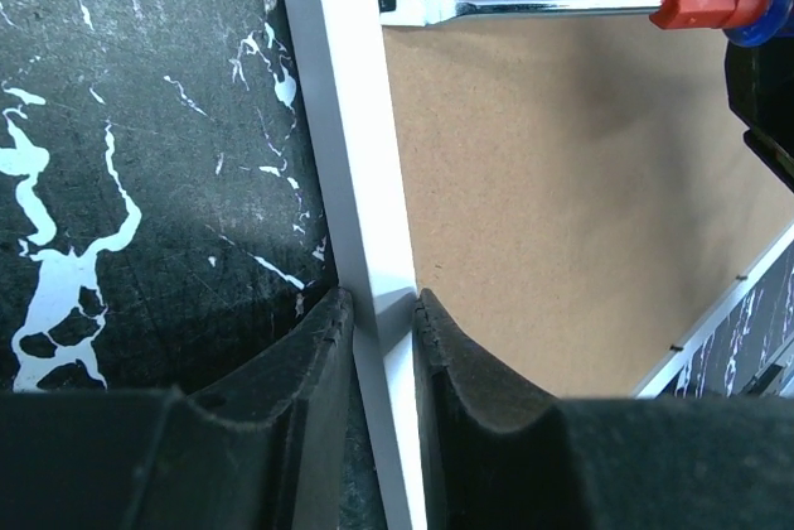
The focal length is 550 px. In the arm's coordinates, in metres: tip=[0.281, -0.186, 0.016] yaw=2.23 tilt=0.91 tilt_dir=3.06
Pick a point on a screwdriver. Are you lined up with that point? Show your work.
Screwdriver: at (745, 0)
Where the gripper would land if lowered vertically: (379, 297)
Gap right in the image ≈ 0.075 m
Gap up in the image ≈ 0.077 m
Image right, in the arm's axes = (cos(yaw), sin(yaw)) = (cos(2.23), sin(2.23)) = (-0.612, 0.790)
Image up, in the arm's axes = (-sin(yaw), cos(yaw)) = (-0.790, -0.612)
Move = gap right × image right + gap up × image up = 0.075 × (-0.612, 0.790) + 0.077 × (-0.790, -0.612) = (-0.107, 0.012) m
New position = tip + move = (0.281, -0.186) + (-0.107, 0.012) = (0.174, -0.174) m
Length of the move = √((-0.107)² + 0.012²) = 0.108 m
Lined up (within 0.02 m)? 0.108 ≥ 0.02, so no
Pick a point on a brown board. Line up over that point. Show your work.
Brown board: at (596, 202)
Where the gripper would land if lowered vertically: (379, 297)
Gap right in the image ≈ 0.120 m
Gap up in the image ≈ 0.011 m
Image right, in the arm's axes = (cos(yaw), sin(yaw)) = (cos(2.23), sin(2.23)) = (-0.612, 0.790)
Image up, in the arm's axes = (-sin(yaw), cos(yaw)) = (-0.790, -0.612)
Move = gap right × image right + gap up × image up = 0.120 × (-0.612, 0.790) + 0.011 × (-0.790, -0.612) = (-0.082, 0.088) m
New position = tip + move = (0.281, -0.186) + (-0.082, 0.088) = (0.199, -0.098) m
Length of the move = √((-0.082)² + 0.088²) = 0.120 m
Lined up before the move (within 0.02 m)? 0.120 ≥ 0.02, so no
